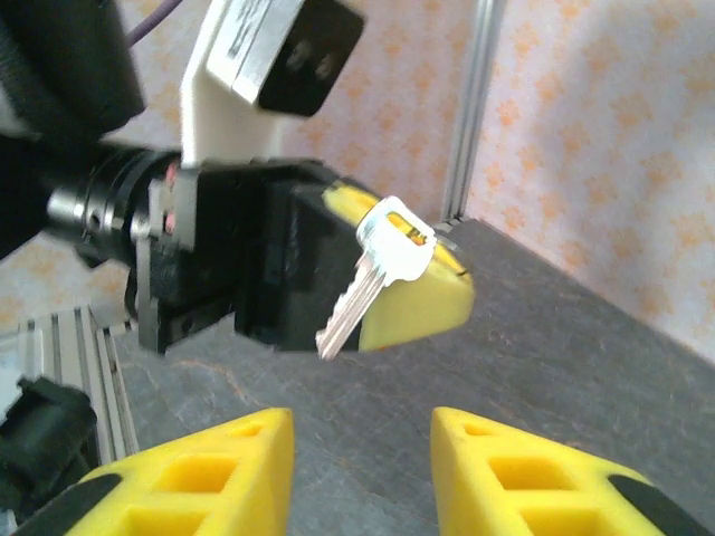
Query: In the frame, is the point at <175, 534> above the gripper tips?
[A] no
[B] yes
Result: [A] no
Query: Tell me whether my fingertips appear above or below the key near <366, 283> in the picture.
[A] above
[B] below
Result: [B] below
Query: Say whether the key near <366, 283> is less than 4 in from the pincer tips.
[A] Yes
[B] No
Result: [A] Yes
